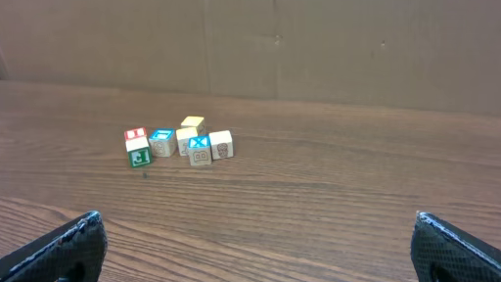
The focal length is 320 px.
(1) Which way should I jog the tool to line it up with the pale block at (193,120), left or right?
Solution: left
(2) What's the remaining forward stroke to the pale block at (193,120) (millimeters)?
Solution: 389 mm
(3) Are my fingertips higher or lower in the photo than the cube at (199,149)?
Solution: lower
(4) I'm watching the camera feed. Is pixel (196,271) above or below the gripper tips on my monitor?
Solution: below
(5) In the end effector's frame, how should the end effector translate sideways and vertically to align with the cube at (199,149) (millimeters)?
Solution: 82 mm to the left / 157 mm down
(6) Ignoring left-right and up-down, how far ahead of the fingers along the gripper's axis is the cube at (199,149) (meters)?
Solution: 0.307 m
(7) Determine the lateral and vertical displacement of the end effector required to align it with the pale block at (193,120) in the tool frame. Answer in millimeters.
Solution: 105 mm to the left / 153 mm down
